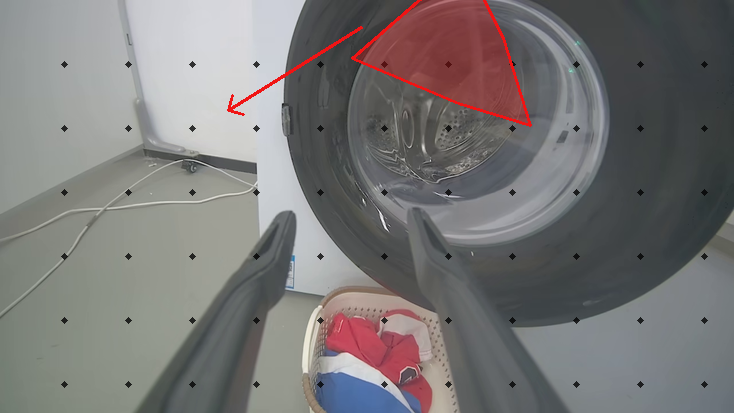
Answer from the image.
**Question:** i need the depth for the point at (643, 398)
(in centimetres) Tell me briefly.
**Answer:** About 57.9 centimeters from the camera.

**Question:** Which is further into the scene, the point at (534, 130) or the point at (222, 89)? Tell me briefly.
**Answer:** I think the point at (222, 89).

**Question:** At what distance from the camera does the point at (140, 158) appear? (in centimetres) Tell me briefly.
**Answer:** It's about 114.0 centimeters away.

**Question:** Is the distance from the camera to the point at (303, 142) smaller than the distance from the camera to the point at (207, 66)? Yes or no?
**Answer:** yes

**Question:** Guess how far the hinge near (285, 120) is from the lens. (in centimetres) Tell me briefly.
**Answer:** It's about 42.0 centimeters away.

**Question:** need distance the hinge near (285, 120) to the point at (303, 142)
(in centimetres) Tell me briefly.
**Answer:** 4.2 centimeters or so.

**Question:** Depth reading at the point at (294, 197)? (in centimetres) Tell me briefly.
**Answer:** It's roughly 52.8 centimeters from the lens.

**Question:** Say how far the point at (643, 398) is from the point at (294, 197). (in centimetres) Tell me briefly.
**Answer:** My estimate is 89.0 centimeters.

